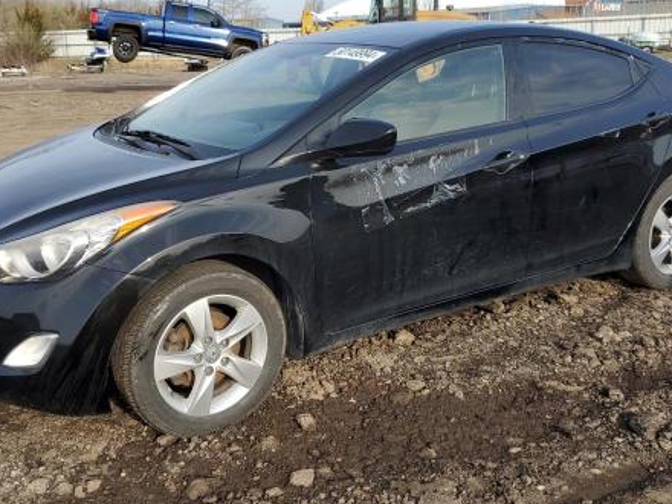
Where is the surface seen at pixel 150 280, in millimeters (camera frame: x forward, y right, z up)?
(2932, -690, -105)

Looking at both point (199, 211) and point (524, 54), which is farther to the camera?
point (524, 54)

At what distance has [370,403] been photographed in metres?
3.50

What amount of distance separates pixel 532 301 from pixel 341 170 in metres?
1.81

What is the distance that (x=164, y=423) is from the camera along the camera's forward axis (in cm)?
310

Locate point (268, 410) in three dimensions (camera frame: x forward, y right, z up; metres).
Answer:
(3.46, -0.30, -0.69)

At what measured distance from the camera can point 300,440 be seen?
322 cm

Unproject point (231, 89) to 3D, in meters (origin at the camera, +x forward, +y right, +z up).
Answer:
(4.08, -0.54, 0.85)

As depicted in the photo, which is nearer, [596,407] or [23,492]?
[23,492]

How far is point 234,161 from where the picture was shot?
322 cm

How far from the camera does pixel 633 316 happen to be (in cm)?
440

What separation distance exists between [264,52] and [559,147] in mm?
1707

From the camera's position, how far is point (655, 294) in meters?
4.70

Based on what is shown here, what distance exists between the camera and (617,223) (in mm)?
4329

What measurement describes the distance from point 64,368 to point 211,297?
1.97 ft

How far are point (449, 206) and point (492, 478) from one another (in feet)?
4.09

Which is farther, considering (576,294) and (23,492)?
(576,294)

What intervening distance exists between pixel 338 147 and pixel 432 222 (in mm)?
605

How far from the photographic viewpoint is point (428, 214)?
3568mm

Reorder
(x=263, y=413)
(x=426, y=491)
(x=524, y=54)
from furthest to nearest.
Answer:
(x=524, y=54) > (x=263, y=413) > (x=426, y=491)

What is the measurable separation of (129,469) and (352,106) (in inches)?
69.1

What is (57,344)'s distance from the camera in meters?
2.86

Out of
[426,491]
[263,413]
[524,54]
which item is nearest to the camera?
[426,491]
